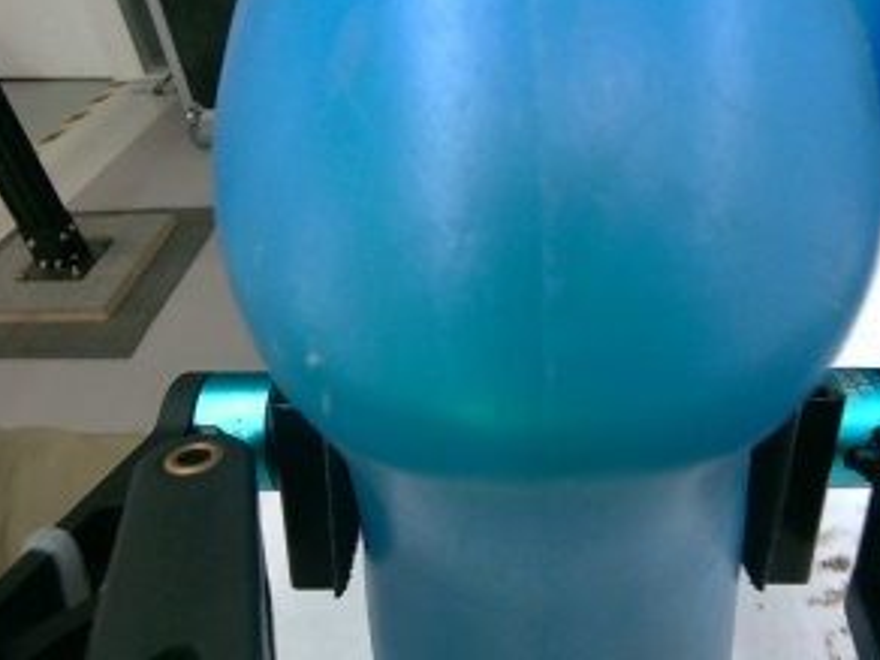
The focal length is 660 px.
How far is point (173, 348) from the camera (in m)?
1.38
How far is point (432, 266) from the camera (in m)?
0.05
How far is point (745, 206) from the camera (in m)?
0.05
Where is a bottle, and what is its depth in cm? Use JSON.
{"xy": [543, 209], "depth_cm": 4.6}
